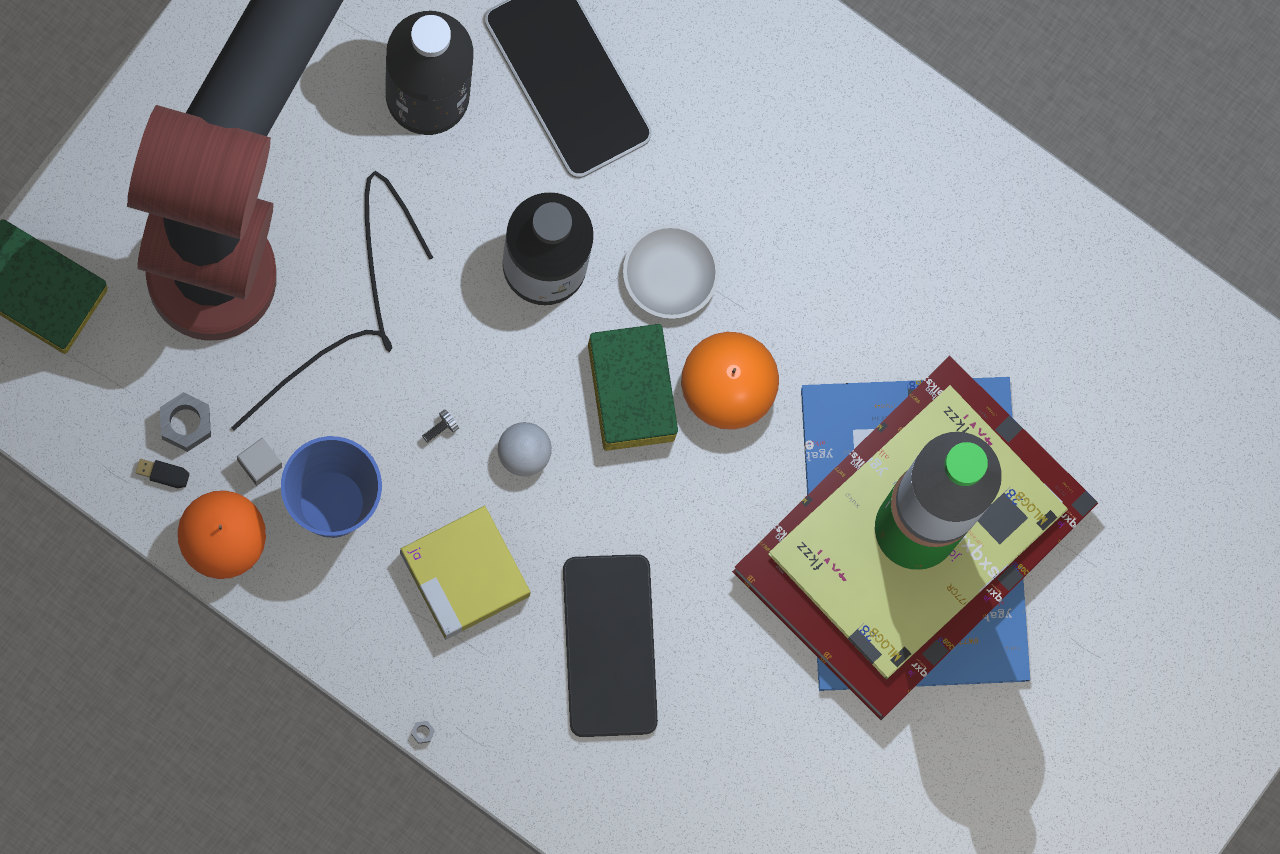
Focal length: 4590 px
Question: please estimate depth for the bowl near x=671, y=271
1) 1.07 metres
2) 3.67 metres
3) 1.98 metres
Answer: 2

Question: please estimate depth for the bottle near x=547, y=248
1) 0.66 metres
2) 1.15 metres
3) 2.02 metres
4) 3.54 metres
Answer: 4

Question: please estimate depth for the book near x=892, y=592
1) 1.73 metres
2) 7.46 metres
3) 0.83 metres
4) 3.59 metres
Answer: 4

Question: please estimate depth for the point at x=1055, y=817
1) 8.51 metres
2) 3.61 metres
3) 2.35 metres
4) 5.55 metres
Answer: 2

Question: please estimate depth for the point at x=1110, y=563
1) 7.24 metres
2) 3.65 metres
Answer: 2

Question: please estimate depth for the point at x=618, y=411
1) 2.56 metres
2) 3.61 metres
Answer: 2

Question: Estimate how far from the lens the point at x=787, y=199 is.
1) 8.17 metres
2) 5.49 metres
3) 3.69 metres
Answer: 3

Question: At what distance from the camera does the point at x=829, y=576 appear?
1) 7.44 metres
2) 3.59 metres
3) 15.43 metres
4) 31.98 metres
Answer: 2

